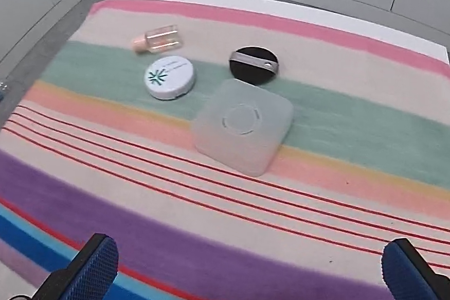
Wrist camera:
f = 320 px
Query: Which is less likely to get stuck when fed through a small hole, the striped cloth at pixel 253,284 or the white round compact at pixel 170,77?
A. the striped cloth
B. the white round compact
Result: B.
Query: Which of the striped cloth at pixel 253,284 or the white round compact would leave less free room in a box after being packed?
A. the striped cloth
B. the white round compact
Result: A.
